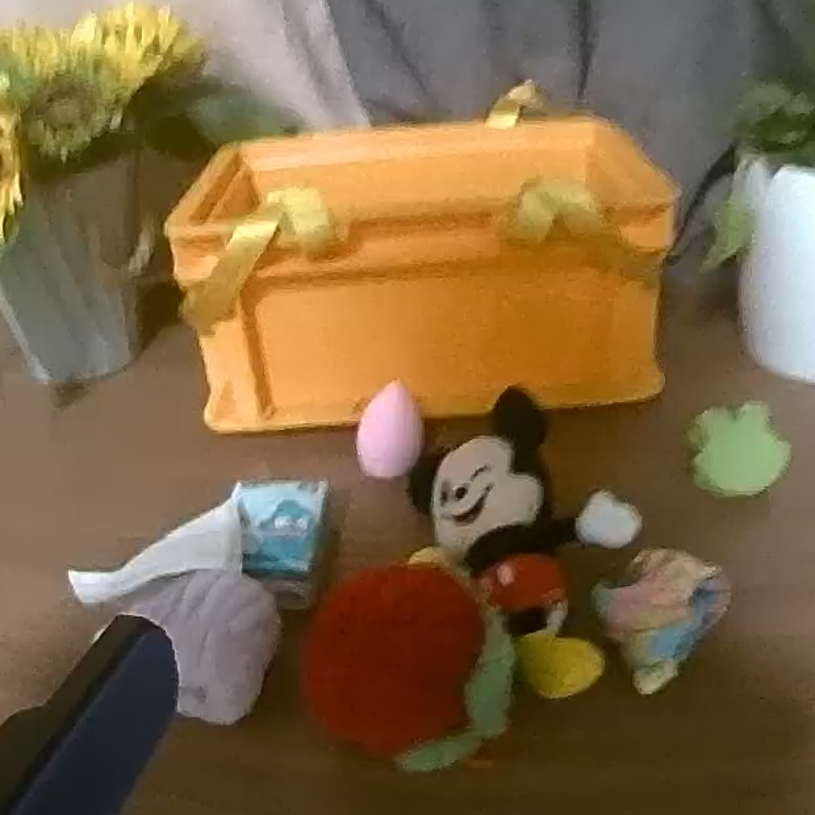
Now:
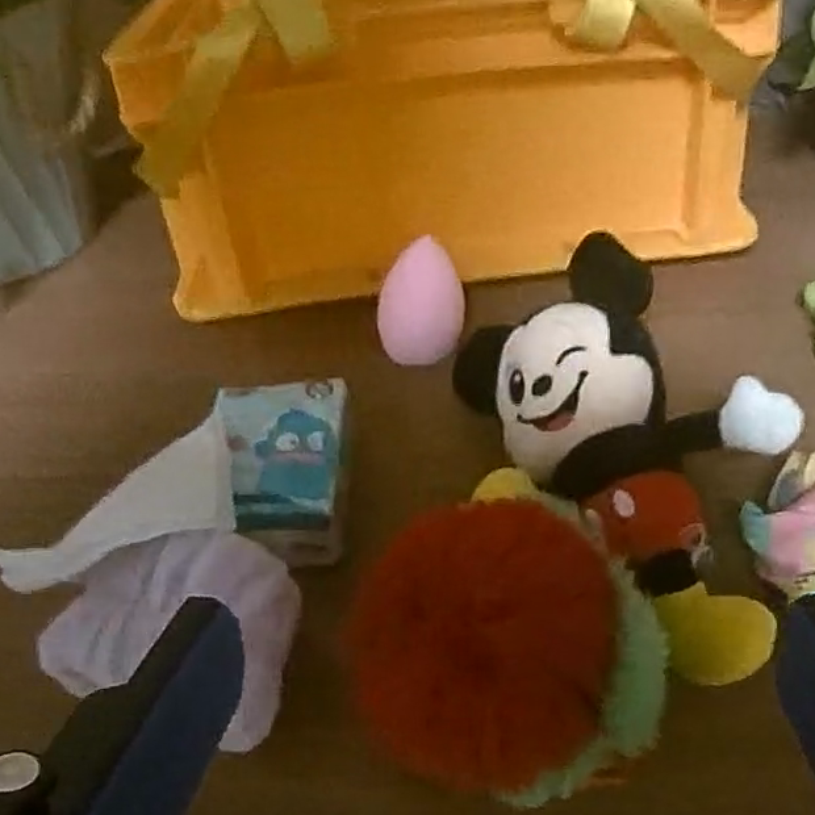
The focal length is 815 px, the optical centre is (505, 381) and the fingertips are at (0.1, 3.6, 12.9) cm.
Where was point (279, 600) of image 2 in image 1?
[265, 621]
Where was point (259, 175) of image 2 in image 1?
[275, 327]
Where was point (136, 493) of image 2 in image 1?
[173, 545]
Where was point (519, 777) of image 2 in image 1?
[407, 746]
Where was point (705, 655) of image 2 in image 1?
[546, 677]
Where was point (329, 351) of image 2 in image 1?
[319, 461]
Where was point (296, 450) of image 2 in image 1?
[288, 528]
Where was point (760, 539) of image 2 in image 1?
[604, 605]
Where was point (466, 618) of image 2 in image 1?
[380, 641]
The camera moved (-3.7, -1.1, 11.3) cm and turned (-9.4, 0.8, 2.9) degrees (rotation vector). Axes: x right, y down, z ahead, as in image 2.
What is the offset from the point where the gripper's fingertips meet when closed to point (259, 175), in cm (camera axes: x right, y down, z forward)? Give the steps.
Match in image 1: (275, 327)
Lens distortion: too large to triangulate
Estimated depth ~ 33.7 cm
Right of the camera ~ -10.8 cm
Down from the camera ~ -9.0 cm
Offset = (right, down, depth) - fingertips = (-10.8, -9.0, 33.7) - (0.1, 3.6, 12.9) = (-10.9, -12.6, 20.8) cm
If I closed now, would that point be between the fingertips? no
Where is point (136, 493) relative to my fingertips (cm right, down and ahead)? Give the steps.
Match in image 1: (173, 545)
Lens distortion: too large to triangulate
Estimated depth ~ 24.1 cm
Right of the camera ~ -11.9 cm
Down from the camera ~ 3.6 cm
Offset = (right, down, depth) - fingertips = (-11.9, 3.6, 24.1) - (0.1, 3.6, 12.9) = (-12.0, 0.0, 11.2) cm
If I closed now, would that point be between the fingertips? no
